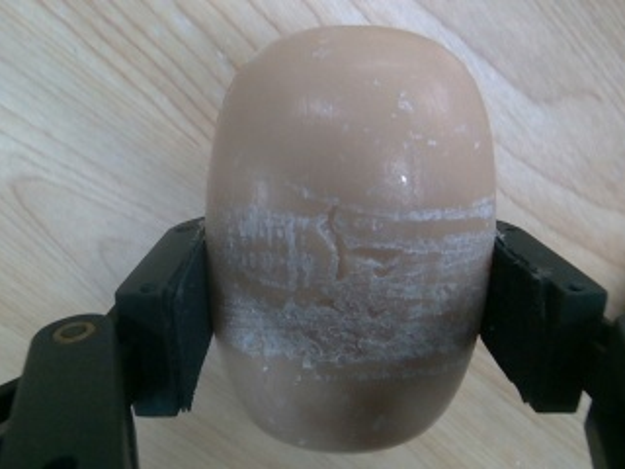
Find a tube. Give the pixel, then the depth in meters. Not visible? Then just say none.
none
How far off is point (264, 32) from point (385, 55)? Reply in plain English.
Around 0.055 meters.
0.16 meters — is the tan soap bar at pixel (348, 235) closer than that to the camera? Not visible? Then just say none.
Yep
